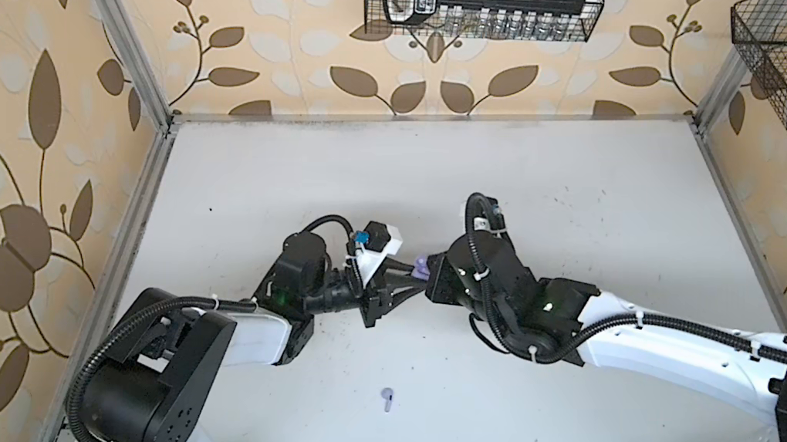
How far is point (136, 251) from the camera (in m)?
1.050
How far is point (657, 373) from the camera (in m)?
0.520
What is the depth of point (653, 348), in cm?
51.2
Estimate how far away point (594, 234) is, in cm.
104.5
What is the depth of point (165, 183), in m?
1.135
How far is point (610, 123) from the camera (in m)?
1.234
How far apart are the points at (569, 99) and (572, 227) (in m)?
0.312
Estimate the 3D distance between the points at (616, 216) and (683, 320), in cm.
57.8
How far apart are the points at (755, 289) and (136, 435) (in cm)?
97.2
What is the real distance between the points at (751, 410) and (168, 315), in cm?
51.5
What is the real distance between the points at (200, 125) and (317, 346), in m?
0.573
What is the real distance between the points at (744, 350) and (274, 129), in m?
0.968
